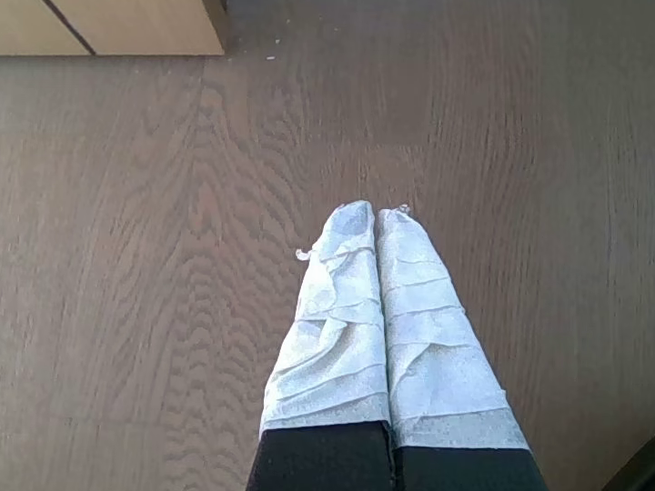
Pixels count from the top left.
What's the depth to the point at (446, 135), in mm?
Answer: 683 mm.
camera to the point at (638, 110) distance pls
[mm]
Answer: Depth: 683 mm.
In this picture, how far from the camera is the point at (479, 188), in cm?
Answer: The depth is 67.1 cm.
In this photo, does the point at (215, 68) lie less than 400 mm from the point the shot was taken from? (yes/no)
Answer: no
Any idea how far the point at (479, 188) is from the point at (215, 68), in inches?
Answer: About 13.4 in, straight-line.
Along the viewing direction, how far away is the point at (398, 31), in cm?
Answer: Its depth is about 71.0 cm.
